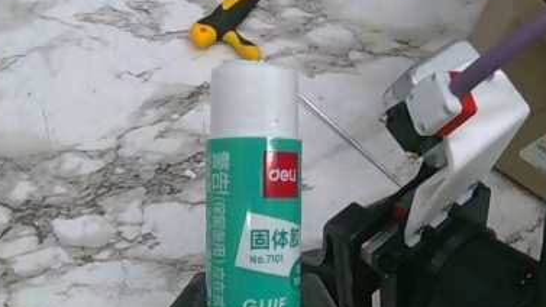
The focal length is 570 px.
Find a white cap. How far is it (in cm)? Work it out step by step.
Position in the image: (254, 93)
Opposite edges: (210, 98), (297, 99)
Apparent span = √((297 - 210)² + (99 - 98)²) = 87 px
Actual span ≈ 1.7 cm
Depth = focal length × actual span / apparent span = 570 × 1.7 / 87 = 11.1 cm
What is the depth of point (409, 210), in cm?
25.9
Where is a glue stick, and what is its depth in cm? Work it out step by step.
Position in the image: (254, 146)
Opposite edges: (207, 253), (300, 253)
Apparent span = 300 - 207 = 93 px
Actual span ≈ 1.8 cm
Depth = focal length × actual span / apparent span = 570 × 1.8 / 93 = 11.0 cm
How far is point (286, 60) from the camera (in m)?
0.472
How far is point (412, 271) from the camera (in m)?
0.264
